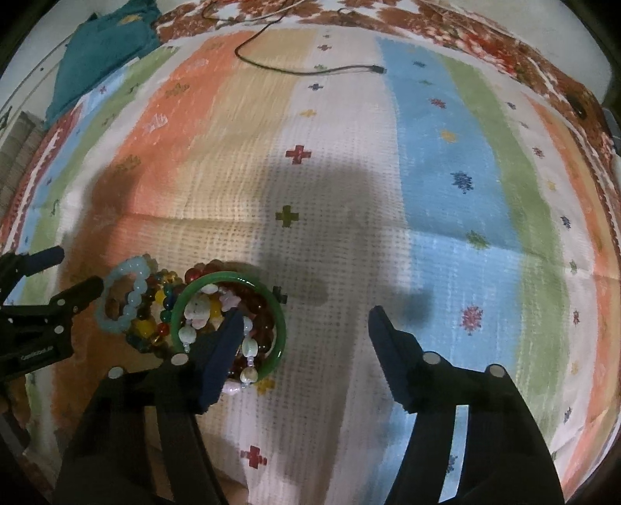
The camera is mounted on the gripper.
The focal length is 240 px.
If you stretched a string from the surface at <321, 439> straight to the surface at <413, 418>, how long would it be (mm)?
61 mm
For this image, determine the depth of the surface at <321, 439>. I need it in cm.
11.5 cm
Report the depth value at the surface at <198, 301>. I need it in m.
0.134 m
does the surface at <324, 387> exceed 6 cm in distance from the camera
Yes
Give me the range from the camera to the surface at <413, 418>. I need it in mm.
118 mm
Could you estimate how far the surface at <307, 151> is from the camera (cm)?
18.1 cm
